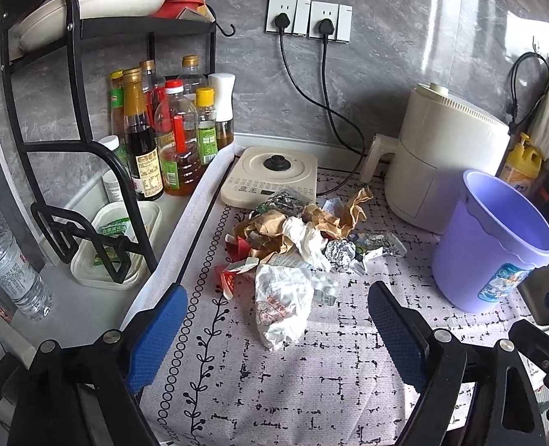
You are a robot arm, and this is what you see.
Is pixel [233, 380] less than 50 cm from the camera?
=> Yes.
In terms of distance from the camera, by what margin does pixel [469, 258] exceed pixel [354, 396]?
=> 4.5 cm.
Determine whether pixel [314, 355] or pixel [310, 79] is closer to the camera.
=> Pixel [314, 355].
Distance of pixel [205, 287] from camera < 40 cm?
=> Yes.
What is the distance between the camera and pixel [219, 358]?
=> 25.0 cm.
